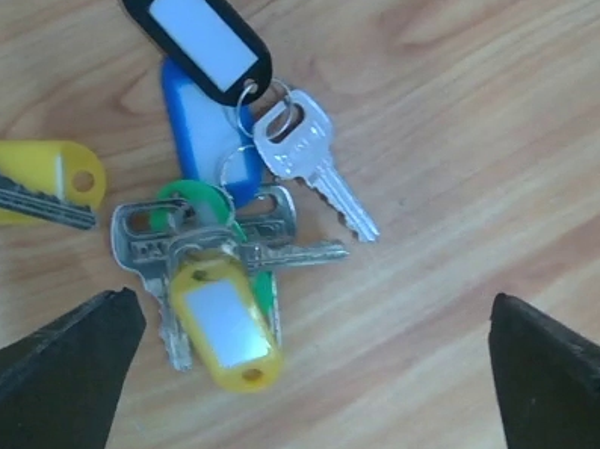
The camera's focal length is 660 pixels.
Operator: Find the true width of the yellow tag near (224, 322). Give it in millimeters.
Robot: ~21 millimeters
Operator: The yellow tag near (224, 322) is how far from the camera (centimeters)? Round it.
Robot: ~18 centimeters
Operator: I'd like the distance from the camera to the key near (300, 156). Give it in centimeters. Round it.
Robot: ~19 centimeters
